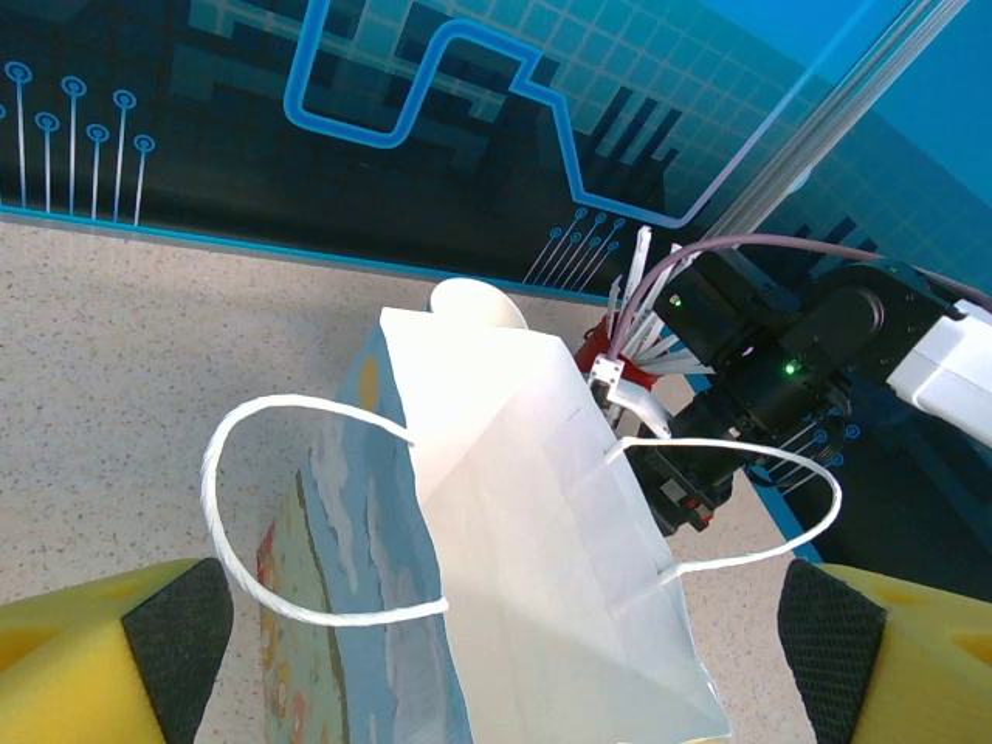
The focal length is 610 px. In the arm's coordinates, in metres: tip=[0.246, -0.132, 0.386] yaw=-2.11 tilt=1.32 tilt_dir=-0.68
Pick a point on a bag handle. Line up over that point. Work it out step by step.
Bag handle: at (332, 620)
Spot straight below the gripper: below the image
Offset right in the image ≈ -0.005 m
Offset up in the image ≈ 0.031 m
Image right, in the arm's axes = (cos(yaw), sin(yaw)) = (cos(-2.11), sin(-2.11)) = (-0.513, -0.858)
Image up, in the arm's axes = (-sin(yaw), cos(yaw)) = (0.858, -0.513)
Move = offset right · image right + offset up · image up = -0.005 · (-0.513, -0.858) + 0.031 · (0.858, -0.513) = (0.029, -0.012) m
Goal = tip + move = (0.246, -0.132) + (0.029, -0.012) = (0.275, -0.144) m
Distance to move = √(0.029² + (-0.012)²) = 0.031 m
Lined up to begin with (within 0.02 m)? 0.031 ≥ 0.02, so no
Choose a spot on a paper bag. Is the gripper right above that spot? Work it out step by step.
Paper bag: at (504, 512)
Spot straight below the gripper: below the image
Offset right in the image ≈ 0.112 m
Offset up in the image ≈ 0.169 m
Image right, in the arm's axes = (cos(yaw), sin(yaw)) = (cos(-2.11), sin(-2.11)) = (-0.513, -0.858)
Image up, in the arm's axes = (-sin(yaw), cos(yaw)) = (0.858, -0.513)
Move = offset right · image right + offset up · image up = 0.112 · (-0.513, -0.858) + 0.169 · (0.858, -0.513) = (0.088, -0.183) m
Goal = tip + move = (0.246, -0.132) + (0.088, -0.183) = (0.334, -0.315) m
Distance to move = √(0.088² + (-0.183)²) = 0.203 m
Lined up (within 0.02 m)? 0.203 ≥ 0.02, so no
